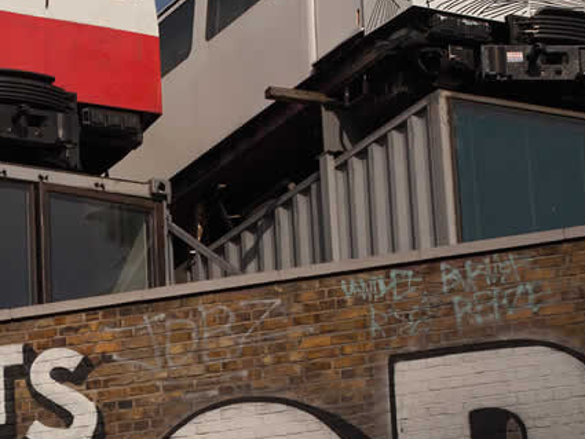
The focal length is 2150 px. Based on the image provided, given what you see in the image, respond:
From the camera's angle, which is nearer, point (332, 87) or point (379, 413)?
point (379, 413)

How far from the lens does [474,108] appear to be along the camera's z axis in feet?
77.1

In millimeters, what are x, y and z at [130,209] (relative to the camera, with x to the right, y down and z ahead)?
(-1769, -104, 23451)

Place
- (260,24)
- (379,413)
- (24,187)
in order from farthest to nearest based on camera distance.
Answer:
(260,24)
(24,187)
(379,413)

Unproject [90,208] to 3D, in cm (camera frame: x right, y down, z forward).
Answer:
(-217, -12, 2311)

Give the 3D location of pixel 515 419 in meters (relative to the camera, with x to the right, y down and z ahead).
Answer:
(1.82, 1.63, 17.80)

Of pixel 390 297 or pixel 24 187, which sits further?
pixel 24 187

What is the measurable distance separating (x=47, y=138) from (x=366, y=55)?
3683 millimetres

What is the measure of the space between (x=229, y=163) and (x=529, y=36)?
5.02 metres

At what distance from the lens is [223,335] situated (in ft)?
61.3

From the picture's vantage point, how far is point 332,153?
24.7m

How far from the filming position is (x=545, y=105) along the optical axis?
24246 mm

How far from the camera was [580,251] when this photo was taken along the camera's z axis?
18.1 m

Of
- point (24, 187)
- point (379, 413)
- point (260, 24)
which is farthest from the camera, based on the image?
point (260, 24)

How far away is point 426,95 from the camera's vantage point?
23.8 m

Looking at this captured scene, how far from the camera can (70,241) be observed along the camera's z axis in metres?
22.7

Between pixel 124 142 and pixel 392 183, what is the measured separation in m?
3.21

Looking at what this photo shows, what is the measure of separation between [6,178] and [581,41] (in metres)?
6.52

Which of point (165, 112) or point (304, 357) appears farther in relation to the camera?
point (165, 112)

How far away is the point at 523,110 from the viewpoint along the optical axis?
2374 centimetres

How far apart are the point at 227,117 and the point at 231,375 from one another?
29.6ft

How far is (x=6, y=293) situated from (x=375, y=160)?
4719 millimetres

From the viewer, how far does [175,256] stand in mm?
27532
